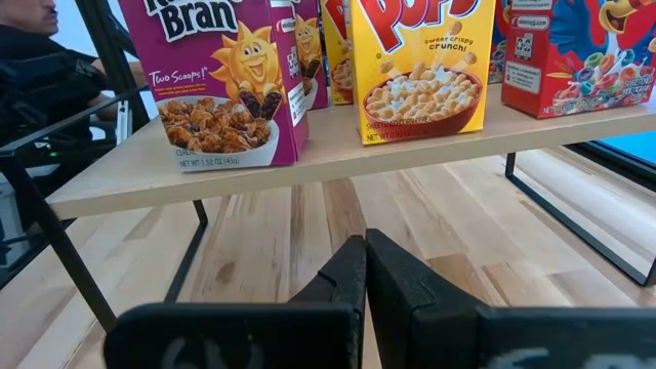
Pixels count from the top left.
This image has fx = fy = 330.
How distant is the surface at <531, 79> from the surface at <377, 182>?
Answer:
Around 286 millimetres, point to point.
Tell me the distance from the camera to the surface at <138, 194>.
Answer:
Roughly 189 millimetres from the viewpoint.
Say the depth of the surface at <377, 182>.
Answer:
It's about 476 millimetres away.
